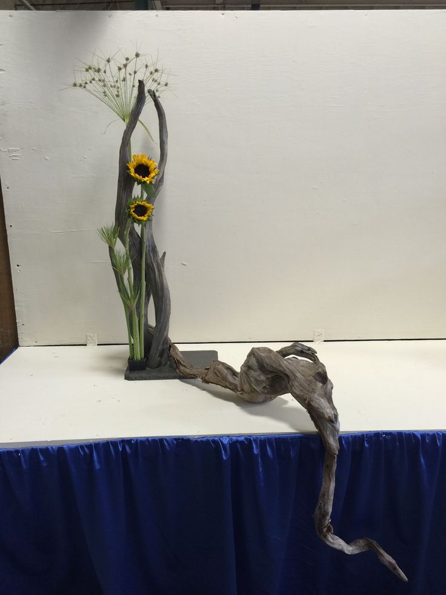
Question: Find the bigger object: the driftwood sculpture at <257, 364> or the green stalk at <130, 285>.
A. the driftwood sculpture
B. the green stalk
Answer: A. the driftwood sculpture

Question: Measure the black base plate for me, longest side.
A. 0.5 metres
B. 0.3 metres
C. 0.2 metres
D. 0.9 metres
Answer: B. 0.3 metres

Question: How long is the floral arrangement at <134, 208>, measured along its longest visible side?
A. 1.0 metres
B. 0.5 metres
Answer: A. 1.0 metres

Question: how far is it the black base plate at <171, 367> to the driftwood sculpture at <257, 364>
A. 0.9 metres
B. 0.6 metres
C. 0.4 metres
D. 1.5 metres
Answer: C. 0.4 metres

